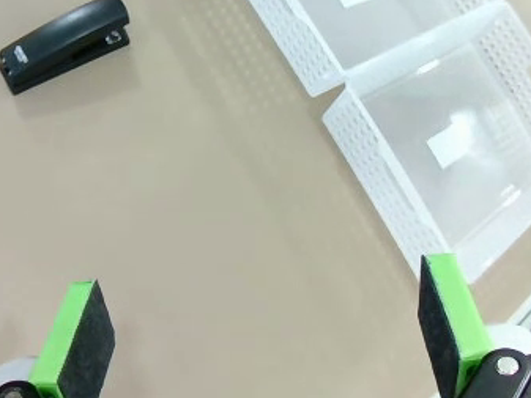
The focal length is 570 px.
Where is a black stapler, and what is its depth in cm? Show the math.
Position in the image: (90, 32)
Opposite edges: (2, 71), (127, 15)
Size in pixels = sqrt((127 - 2)^2 + (71 - 15)^2) = 137 px
True size: about 11.6 cm
Depth = focal length * true size / size in pixels = 570 * 11.6 / 137 = 48.3 cm
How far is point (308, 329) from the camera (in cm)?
47.2
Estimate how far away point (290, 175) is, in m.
0.526
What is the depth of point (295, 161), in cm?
53.2
